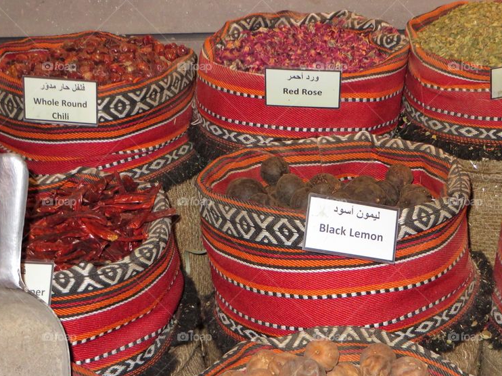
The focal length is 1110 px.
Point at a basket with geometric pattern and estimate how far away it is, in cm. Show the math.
Location: (339, 282)
Endpoints: (203, 237), (471, 260)
Apparent size = sqrt((471 - 203)^2 + (260 - 237)^2) = 269 px
Actual size ≈ 30.0 cm
Depth = focal length * actual size / apparent size = 1110 * 30.0 / 269 = 123.8 cm
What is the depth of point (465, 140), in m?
1.45
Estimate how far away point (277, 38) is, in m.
1.53
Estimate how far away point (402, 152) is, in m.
1.36
